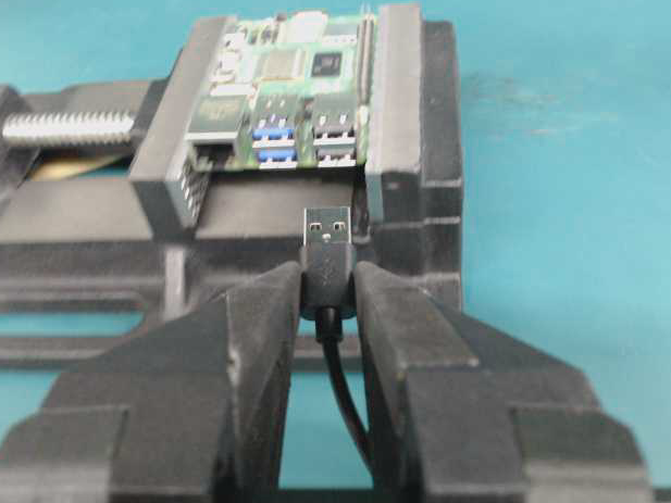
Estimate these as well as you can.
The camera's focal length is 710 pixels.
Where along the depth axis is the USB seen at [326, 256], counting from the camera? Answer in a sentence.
The camera is separated from the USB seen at [326, 256] by 164 millimeters.
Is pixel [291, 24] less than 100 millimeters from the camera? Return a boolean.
False
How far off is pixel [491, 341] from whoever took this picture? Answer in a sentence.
Relative to the camera, pixel [491, 341] sits at a depth of 96 millimeters.
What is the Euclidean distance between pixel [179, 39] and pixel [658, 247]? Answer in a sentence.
The straight-line distance between pixel [179, 39] and pixel [658, 247] is 275 millimeters.
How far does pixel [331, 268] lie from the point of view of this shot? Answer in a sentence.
Pixel [331, 268] appears at a camera distance of 164 millimeters.
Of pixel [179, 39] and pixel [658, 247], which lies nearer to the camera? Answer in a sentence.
Between pixel [658, 247] and pixel [179, 39], the nearer to the camera turns out to be pixel [658, 247].
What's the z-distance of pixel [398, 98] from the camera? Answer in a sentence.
Pixel [398, 98] sits 233 millimeters from the camera.
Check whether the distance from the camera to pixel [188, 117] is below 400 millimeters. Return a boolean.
True
